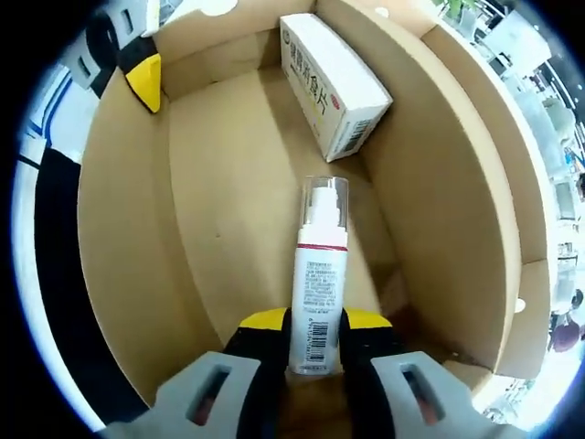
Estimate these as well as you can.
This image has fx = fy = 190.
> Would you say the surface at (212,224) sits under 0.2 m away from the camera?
Yep.
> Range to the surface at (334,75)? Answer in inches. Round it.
About 3 in.
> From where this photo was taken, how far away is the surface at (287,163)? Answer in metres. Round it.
About 0.13 m.
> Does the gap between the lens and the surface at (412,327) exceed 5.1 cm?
Yep.
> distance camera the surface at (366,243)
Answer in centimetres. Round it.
About 13 cm.
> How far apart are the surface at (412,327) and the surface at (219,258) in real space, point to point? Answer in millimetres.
About 160 mm.
